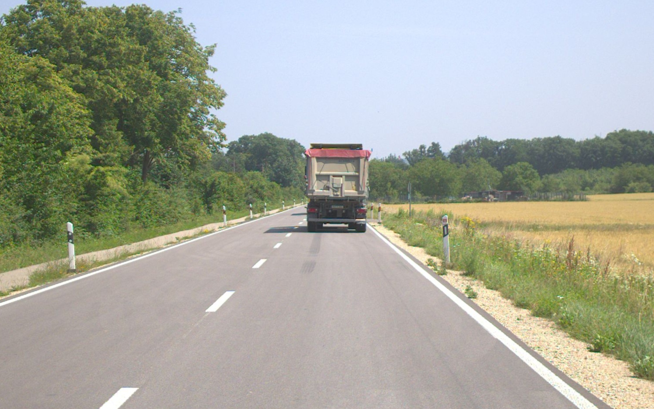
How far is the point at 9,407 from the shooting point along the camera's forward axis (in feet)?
36.6

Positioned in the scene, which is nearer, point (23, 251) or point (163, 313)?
point (163, 313)

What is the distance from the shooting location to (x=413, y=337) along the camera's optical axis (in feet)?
54.3

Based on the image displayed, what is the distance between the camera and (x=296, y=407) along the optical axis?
11.0 m

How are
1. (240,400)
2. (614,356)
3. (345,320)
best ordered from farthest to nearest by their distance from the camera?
(345,320) > (614,356) > (240,400)

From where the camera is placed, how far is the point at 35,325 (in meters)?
18.7

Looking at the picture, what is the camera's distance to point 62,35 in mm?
79632

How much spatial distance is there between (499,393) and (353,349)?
11.2ft

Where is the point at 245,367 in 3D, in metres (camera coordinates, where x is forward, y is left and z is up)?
(13.44, 0.73, -1.45)

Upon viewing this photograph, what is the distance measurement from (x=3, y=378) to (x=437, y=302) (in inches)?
380

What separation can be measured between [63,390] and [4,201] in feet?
97.9

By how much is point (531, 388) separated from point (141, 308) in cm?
943

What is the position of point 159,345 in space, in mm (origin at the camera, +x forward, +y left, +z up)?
(15367, 1707, -1432)

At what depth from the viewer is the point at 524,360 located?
14.3 metres

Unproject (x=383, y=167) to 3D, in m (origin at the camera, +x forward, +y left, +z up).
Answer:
(60.87, -2.29, 1.46)

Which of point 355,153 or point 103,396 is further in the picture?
point 355,153

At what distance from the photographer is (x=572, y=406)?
36.5 feet

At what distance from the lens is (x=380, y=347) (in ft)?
50.4

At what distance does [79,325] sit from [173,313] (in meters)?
1.67

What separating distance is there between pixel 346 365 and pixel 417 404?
2.56m

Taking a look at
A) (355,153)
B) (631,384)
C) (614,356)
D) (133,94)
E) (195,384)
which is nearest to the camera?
(195,384)

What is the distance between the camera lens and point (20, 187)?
4732 cm

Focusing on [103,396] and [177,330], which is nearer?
[103,396]
